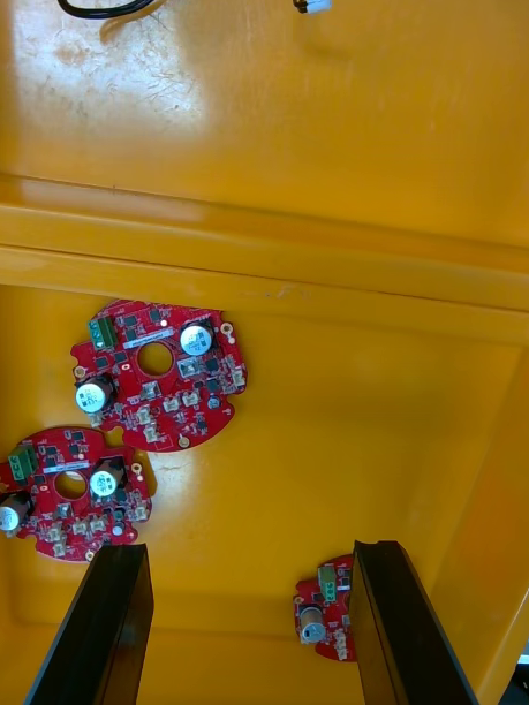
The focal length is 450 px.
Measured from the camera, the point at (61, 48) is 19.5 centimetres away.
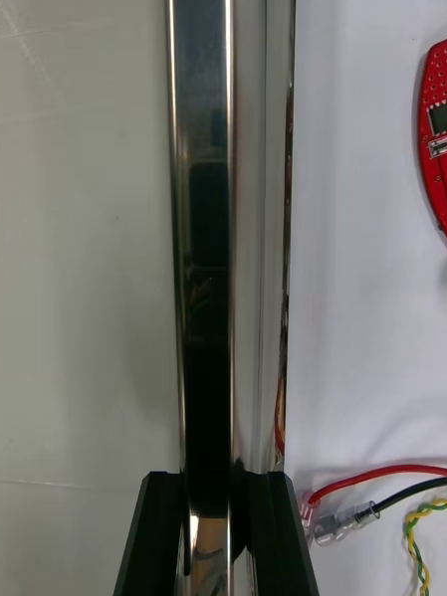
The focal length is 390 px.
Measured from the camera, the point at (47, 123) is 9.1 centimetres away.
